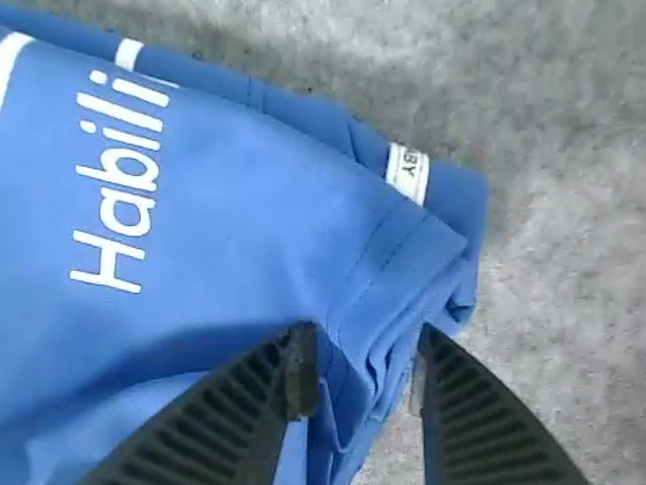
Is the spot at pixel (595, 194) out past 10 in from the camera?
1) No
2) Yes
1)
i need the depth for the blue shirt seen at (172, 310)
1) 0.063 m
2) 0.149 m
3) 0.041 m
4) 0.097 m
2)
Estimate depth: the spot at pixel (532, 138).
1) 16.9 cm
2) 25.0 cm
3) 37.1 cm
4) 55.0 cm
1)
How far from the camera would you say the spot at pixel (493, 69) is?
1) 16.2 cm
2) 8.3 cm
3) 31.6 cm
1)
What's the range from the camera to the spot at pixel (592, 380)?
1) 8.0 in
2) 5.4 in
1)
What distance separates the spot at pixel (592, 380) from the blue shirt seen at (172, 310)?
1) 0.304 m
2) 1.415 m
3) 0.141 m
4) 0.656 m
3)
